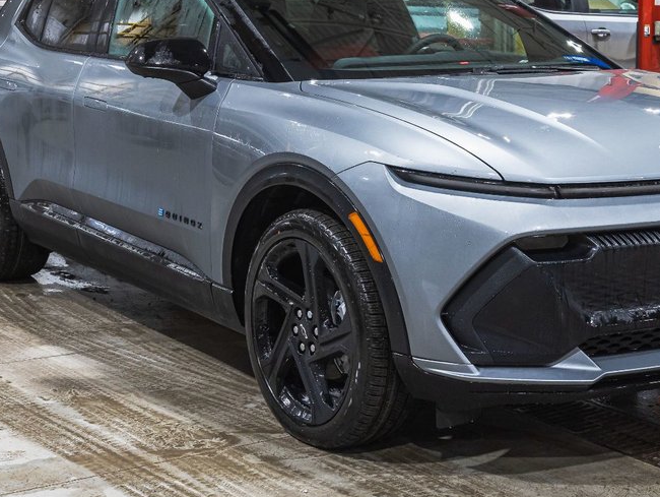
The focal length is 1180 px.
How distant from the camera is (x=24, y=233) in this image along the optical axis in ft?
17.7

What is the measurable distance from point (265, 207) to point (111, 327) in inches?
62.3

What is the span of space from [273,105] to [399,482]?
1160mm

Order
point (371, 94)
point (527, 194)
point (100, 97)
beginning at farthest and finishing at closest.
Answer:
point (100, 97) → point (371, 94) → point (527, 194)

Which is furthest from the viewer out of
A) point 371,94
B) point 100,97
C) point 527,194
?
point 100,97

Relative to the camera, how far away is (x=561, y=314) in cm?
288

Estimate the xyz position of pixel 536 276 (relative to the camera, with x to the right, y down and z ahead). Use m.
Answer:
(0.50, 0.07, 2.85)

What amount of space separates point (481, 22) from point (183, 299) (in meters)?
1.47

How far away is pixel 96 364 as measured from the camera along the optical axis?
439 cm

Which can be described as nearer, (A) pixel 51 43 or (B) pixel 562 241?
(B) pixel 562 241

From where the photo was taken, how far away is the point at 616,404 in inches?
152

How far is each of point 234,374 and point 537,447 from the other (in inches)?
48.8

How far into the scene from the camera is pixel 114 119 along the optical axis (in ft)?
14.0

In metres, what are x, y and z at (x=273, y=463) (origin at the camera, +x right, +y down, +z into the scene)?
(-0.16, 0.60, 3.35)

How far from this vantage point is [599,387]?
116 inches

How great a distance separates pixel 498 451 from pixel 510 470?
142 millimetres

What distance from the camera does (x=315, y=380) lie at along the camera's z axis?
133 inches

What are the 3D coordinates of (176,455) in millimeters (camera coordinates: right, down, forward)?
(-441, 595, 3445)

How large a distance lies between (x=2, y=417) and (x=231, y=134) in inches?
45.7

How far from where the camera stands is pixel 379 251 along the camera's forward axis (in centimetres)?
306

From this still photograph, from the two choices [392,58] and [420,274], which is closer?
[420,274]

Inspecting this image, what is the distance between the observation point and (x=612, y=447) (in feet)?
11.3

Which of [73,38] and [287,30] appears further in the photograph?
[73,38]
